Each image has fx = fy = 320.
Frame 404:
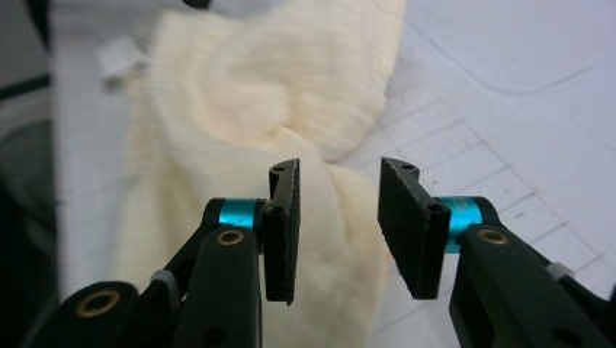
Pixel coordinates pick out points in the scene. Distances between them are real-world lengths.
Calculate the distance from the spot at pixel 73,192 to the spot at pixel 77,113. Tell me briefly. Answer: They're about 6.8 cm apart.
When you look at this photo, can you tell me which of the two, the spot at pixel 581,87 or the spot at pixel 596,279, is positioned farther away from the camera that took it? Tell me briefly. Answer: the spot at pixel 581,87
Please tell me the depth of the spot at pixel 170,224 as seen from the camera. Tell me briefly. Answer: 16.6 cm.
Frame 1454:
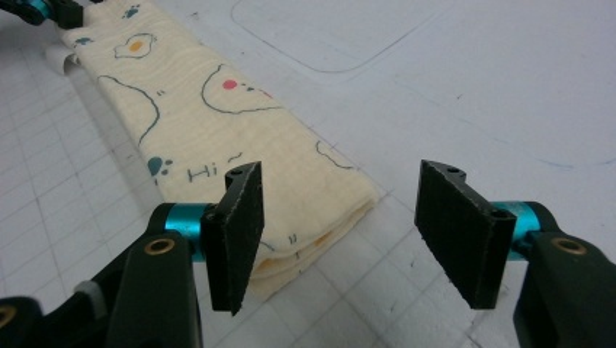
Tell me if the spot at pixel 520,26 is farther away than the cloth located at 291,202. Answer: yes
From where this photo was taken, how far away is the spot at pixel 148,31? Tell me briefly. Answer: I'd say 22.3 cm.
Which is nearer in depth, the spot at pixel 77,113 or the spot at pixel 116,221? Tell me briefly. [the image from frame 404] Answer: The spot at pixel 116,221 is in front.
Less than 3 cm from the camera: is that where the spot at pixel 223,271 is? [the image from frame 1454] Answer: no
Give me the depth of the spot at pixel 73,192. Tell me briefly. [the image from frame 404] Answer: About 18.7 cm from the camera.
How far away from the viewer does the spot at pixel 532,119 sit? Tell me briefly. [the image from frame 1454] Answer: Estimated at 15.8 cm.
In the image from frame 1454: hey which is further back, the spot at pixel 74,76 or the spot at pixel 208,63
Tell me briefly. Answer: Farther: the spot at pixel 74,76
